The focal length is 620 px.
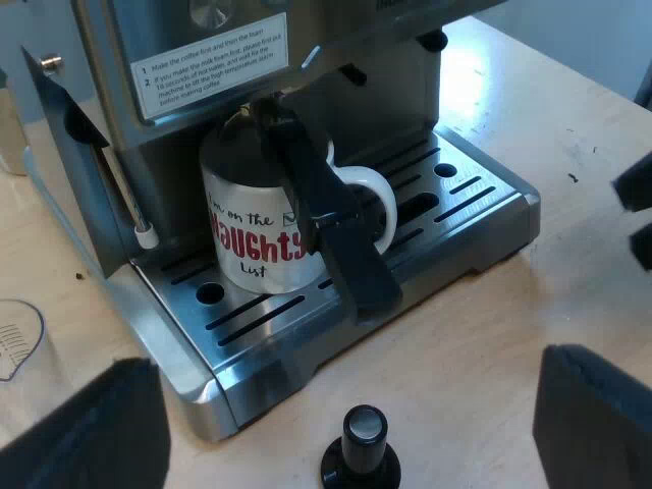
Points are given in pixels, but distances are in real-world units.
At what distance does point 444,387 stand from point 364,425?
0.11 meters

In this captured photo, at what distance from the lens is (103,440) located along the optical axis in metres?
0.09

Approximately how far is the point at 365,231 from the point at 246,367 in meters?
0.16

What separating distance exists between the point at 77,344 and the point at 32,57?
8.80 inches

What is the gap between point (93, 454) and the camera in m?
0.09

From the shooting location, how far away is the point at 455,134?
0.55 m

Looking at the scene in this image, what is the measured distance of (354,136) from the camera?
500mm

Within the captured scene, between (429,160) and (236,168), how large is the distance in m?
0.21

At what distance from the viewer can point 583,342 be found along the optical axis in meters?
0.46

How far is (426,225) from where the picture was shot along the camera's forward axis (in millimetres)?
467

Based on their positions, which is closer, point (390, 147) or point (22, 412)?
point (22, 412)

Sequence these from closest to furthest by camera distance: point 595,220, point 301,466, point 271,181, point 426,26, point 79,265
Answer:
1. point 426,26
2. point 271,181
3. point 301,466
4. point 79,265
5. point 595,220

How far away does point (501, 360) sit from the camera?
452mm

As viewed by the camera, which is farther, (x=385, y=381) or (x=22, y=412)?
(x=385, y=381)

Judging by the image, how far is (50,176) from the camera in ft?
1.44

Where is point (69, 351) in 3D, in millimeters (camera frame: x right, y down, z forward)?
(-190, 66, 447)

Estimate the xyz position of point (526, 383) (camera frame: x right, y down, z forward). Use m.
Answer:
(0.136, 0.087, 0.439)

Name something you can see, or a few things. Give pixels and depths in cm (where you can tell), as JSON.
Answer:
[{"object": "espresso machine", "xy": [182, 132]}, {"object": "drip tray", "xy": [479, 204], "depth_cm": 48.3}]
